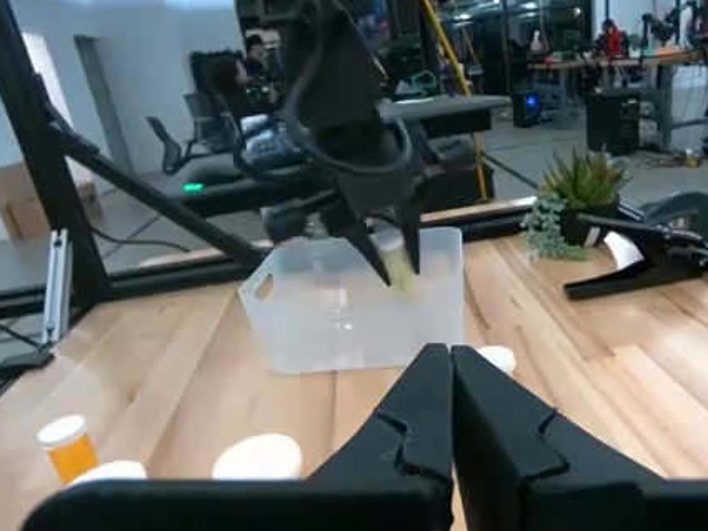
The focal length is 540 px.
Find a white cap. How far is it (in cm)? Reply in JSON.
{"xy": [264, 458], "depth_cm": 27.8}
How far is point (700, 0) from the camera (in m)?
3.84
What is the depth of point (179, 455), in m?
0.40
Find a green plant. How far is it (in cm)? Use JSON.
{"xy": [585, 180], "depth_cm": 63.6}
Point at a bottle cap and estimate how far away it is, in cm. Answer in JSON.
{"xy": [64, 430], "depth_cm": 33.4}
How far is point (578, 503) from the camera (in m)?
0.05
